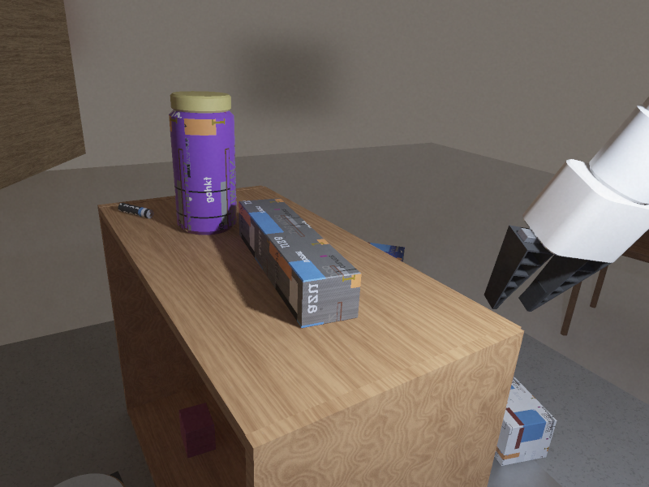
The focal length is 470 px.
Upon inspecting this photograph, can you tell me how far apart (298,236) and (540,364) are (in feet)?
2.053

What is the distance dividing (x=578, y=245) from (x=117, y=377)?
677 millimetres

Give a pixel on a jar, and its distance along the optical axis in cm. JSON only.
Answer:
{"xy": [204, 161], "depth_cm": 45.3}

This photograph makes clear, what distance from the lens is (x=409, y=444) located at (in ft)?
1.011

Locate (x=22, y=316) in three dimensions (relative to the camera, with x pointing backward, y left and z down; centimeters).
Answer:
(-203.6, 130.2, 31.6)

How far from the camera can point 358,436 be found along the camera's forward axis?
0.901 feet

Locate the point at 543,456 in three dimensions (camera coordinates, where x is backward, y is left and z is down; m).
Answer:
(-0.629, -0.291, 0.283)

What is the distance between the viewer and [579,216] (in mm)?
357

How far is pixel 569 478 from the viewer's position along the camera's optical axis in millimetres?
601

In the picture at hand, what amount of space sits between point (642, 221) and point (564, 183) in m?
0.067

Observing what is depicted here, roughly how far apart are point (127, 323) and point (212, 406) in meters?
0.172

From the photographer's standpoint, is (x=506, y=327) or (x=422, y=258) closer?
(x=506, y=327)

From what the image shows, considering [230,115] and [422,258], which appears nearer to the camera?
[230,115]

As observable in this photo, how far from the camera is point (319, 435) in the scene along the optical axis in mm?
255

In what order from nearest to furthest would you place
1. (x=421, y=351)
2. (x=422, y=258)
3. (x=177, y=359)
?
(x=421, y=351) < (x=177, y=359) < (x=422, y=258)

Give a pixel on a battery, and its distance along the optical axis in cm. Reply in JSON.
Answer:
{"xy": [135, 210], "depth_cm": 52.5}

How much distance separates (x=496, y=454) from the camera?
2.040 ft

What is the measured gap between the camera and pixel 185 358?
0.688 metres

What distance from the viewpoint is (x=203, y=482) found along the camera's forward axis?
56.0 centimetres

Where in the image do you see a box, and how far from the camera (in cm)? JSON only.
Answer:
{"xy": [299, 263], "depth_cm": 34.4}
